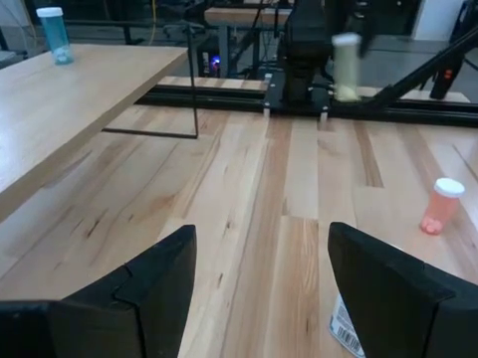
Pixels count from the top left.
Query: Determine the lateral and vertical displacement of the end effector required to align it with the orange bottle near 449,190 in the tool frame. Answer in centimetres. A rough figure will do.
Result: Right by 21 centimetres, down by 6 centimetres
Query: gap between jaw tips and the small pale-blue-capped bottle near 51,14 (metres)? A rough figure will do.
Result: 0.41 metres
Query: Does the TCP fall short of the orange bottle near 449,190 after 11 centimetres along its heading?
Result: Yes
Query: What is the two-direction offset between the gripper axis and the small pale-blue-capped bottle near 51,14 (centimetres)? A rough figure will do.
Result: Left by 22 centimetres, up by 11 centimetres
